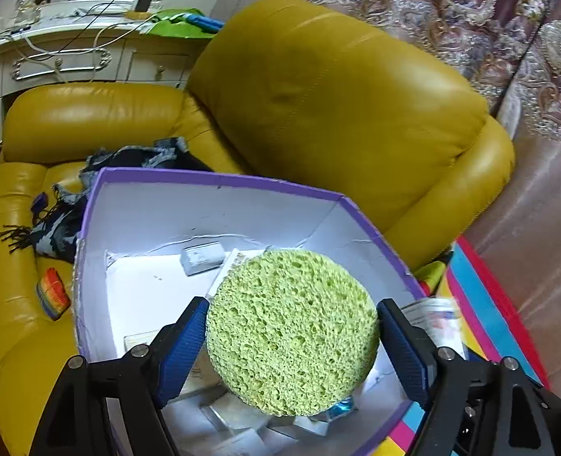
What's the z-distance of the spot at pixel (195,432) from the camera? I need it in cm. 14.4
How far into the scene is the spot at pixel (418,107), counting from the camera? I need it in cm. 27.8
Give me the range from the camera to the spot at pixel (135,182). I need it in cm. 17.6
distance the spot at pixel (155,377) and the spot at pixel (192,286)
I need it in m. 0.197
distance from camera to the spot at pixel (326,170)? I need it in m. 0.346
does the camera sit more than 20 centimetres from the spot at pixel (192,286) yes
